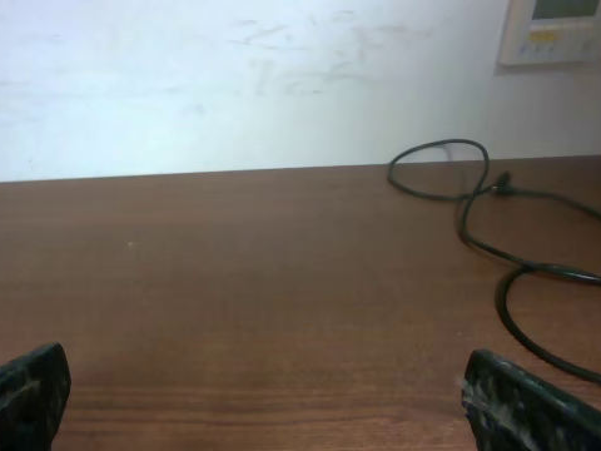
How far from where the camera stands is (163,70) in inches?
21.19

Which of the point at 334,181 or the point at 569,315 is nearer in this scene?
the point at 569,315

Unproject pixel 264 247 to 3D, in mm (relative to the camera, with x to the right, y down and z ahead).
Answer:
(-39, 24, 441)

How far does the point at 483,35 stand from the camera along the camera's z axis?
553 mm

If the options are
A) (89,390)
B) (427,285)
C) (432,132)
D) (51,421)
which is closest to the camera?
(51,421)

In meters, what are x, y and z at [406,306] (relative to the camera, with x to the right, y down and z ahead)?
(0.092, 0.070, 0.362)

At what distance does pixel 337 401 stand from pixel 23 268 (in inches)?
13.77

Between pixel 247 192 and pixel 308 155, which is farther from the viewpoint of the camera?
pixel 308 155

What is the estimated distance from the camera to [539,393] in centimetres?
7.5

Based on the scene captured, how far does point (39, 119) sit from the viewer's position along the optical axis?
0.555 m

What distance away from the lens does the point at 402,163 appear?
25.07 inches

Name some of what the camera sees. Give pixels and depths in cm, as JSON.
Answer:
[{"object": "white wall panel", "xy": [567, 29], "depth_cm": 54.7}]

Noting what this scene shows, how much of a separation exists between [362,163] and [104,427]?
49.2 centimetres

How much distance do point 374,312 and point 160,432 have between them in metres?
0.192

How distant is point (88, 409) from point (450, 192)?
0.475 m

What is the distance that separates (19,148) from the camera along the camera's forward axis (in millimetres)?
573

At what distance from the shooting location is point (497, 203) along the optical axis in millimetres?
523

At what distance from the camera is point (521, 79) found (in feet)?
1.927
